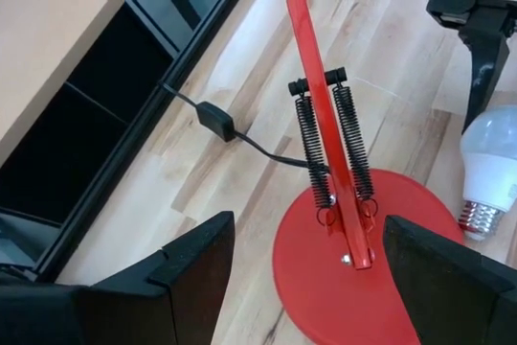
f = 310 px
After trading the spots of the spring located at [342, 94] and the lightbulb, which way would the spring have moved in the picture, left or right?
Right.

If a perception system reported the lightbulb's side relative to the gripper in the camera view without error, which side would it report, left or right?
Right.

